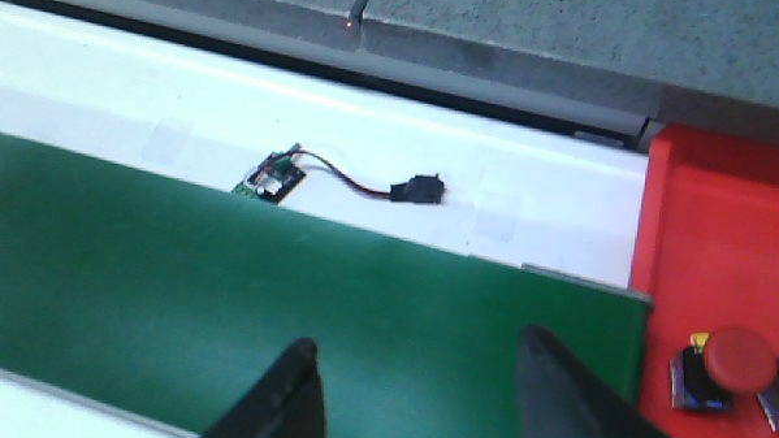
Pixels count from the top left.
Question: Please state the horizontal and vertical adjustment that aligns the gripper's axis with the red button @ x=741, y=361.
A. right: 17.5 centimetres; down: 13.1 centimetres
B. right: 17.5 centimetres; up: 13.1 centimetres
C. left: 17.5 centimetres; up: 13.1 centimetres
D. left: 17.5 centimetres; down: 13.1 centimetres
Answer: A. right: 17.5 centimetres; down: 13.1 centimetres

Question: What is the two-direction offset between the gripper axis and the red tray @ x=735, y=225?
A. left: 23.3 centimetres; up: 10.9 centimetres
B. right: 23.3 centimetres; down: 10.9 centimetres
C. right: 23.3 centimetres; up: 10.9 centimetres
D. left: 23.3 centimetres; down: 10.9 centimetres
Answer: B. right: 23.3 centimetres; down: 10.9 centimetres

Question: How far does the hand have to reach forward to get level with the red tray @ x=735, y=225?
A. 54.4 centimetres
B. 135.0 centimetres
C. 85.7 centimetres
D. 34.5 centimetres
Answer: D. 34.5 centimetres

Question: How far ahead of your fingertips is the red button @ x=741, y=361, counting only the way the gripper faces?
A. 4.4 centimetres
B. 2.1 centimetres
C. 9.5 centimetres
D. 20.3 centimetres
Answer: D. 20.3 centimetres

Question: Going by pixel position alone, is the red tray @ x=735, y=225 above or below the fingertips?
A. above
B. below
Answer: A. above

